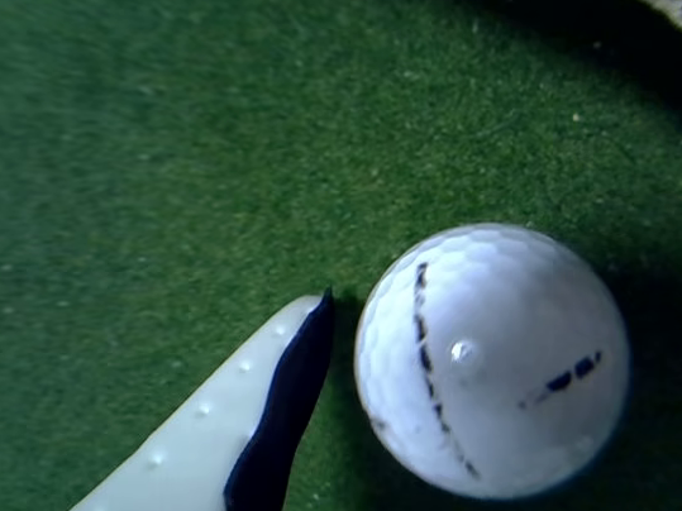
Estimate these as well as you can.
Q: Work out how much farther the point at (122, 310) lies from the camera than the point at (285, 95) does. A rough figure will do. Don't use digits.
A: Two centimetres
Q: I need to know if the turf at (161, 138) is closer than 20 centimetres to the camera.
A: Yes
Q: How far would I have to move to get from the turf at (161, 138) to the point at (122, 310) in a straight line? A rough figure will do. Don't use digits.
A: Five centimetres
Q: Need depth of the point at (284, 203) from the camera. A rough figure will do. Don't use digits.
A: Eleven centimetres
Q: distance camera the point at (299, 34)
A rough figure will do. Don't use digits.
A: Nine centimetres
Q: Compute the norm of the vector from the point at (299, 34) to the point at (229, 204). A rough figure will do. Don't use digits.
A: Four centimetres
Q: Is the camera more than 21 centimetres away from the point at (504, 12)?
A: No
Q: dist the point at (284, 203) to the point at (504, 12)? A rough figure will do. Don't use digits.
A: Six centimetres
